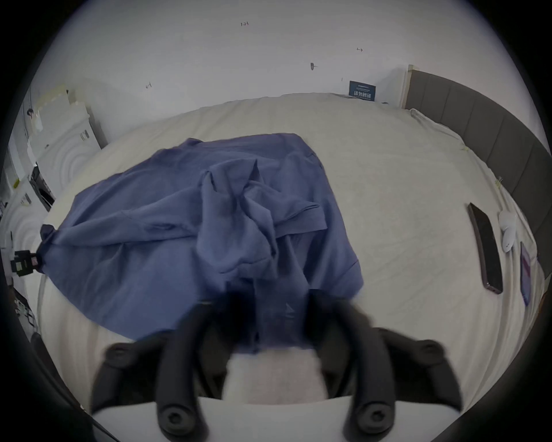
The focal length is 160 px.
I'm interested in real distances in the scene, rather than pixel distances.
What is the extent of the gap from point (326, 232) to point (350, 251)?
0.04 meters

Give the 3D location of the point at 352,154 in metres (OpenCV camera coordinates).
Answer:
(0.118, -0.105, 0.225)

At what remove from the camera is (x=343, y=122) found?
12.82 inches

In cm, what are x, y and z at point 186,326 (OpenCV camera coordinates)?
(-5.3, 6.2, 7.4)

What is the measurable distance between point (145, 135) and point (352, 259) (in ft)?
2.59

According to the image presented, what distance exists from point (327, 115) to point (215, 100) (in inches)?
28.80

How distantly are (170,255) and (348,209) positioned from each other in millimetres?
220

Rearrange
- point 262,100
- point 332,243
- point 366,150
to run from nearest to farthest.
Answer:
point 332,243 → point 366,150 → point 262,100

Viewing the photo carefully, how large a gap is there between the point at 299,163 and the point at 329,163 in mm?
62

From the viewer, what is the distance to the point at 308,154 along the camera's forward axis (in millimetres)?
249

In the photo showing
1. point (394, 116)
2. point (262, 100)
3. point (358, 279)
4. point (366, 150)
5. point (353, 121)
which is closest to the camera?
point (358, 279)

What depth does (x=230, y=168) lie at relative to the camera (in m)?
0.20

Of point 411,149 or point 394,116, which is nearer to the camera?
point 411,149

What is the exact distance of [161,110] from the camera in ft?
2.33

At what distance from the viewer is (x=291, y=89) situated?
2.322 ft

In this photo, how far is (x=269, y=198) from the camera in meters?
0.20

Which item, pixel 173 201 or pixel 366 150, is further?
pixel 366 150

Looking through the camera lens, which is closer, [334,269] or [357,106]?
[334,269]

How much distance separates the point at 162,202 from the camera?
0.641 ft

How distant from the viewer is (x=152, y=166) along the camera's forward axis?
286mm

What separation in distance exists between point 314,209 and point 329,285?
3.49 inches

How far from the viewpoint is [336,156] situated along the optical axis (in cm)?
22.1

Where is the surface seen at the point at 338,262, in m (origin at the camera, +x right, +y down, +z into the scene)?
(0.066, 0.043, 0.163)
